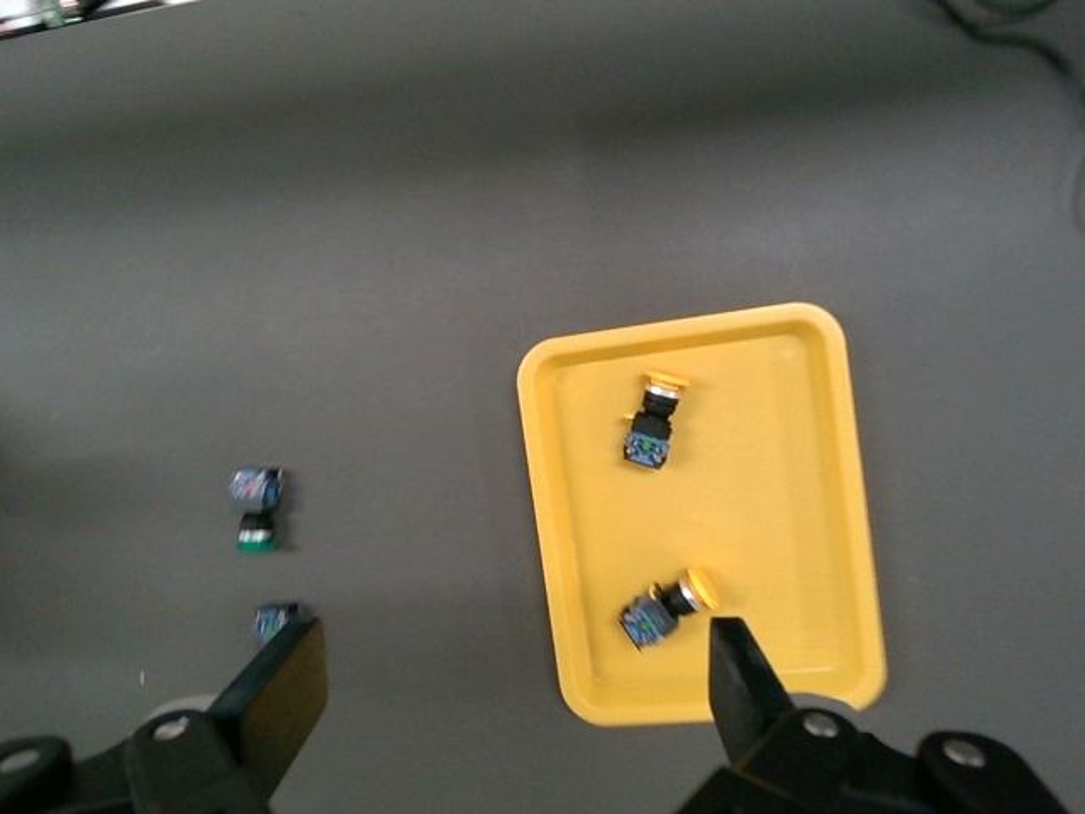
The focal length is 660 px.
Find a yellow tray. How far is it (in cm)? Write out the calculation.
Pixel: (755, 501)
Opposite edges: (540, 542), (864, 500)
Span in the image = √((864 - 540)² + (542 - 500)²) = 327 px
Physical span ≈ 26.3 cm
Distance = focal length · physical span / span in the image = 660 · 26.3 / 327 = 53.1 cm
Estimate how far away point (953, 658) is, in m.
0.523
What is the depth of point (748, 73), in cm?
52.9
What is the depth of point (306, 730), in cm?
14.2
